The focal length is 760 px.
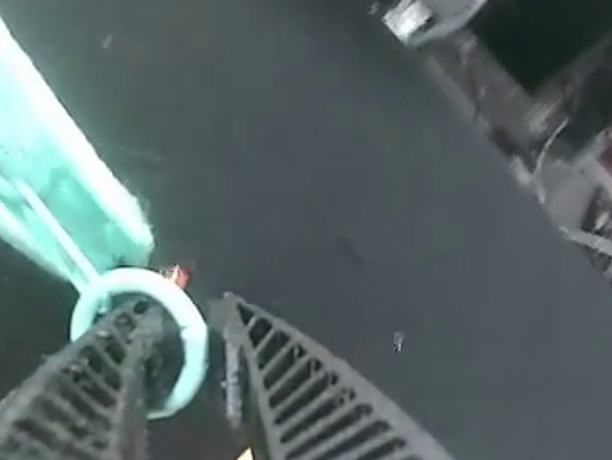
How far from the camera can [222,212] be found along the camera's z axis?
38.0 cm

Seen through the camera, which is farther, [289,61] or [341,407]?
[289,61]

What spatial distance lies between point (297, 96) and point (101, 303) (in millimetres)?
308

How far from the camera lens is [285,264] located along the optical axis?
0.383 meters

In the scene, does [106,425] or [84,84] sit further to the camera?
[84,84]

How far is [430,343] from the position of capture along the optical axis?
1.321 feet

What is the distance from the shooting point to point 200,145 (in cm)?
39.1

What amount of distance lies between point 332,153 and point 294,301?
9.7 centimetres

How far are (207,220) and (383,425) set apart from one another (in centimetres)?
27.9

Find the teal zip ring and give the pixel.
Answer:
[126, 279]

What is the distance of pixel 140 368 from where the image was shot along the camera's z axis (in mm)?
115

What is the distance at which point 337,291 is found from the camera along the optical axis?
39.1 centimetres

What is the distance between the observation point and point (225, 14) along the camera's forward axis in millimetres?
439

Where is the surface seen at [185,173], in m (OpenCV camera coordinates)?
(-0.061, -0.028, 0.379)

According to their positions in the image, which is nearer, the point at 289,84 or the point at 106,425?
the point at 106,425

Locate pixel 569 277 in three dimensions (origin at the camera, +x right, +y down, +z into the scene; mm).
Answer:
(158, 29, 470)

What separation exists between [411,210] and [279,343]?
32.3 centimetres

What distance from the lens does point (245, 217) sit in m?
0.384
